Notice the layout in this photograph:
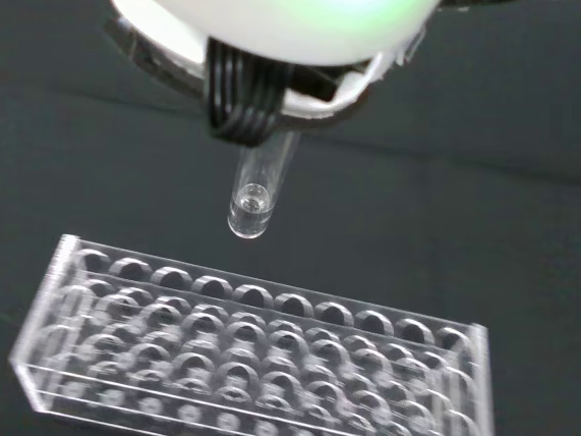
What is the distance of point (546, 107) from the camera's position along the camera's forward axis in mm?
613

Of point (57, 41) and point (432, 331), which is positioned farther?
point (57, 41)

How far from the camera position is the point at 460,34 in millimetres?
662

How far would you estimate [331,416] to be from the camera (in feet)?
1.283

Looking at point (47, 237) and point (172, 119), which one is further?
point (172, 119)

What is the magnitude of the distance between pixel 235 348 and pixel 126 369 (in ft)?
0.227

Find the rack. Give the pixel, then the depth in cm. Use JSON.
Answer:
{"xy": [248, 366], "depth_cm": 40.0}

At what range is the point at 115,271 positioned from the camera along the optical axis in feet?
1.386

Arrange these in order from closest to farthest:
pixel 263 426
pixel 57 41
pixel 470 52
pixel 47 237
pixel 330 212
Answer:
1. pixel 263 426
2. pixel 47 237
3. pixel 330 212
4. pixel 57 41
5. pixel 470 52

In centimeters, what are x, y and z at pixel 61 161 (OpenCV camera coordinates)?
(-17.6, -4.4, 48.0)

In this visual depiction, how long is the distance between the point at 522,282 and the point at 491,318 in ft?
0.150

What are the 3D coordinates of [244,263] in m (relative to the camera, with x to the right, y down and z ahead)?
(-0.033, 0.033, 0.453)

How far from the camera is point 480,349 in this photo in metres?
0.383

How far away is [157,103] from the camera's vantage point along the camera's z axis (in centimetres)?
53.1

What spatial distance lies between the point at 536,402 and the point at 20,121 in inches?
17.18

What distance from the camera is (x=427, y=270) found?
47.6 centimetres

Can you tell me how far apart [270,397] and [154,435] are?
7.3 cm

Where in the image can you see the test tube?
[256,193]

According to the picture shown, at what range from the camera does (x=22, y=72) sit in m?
0.527
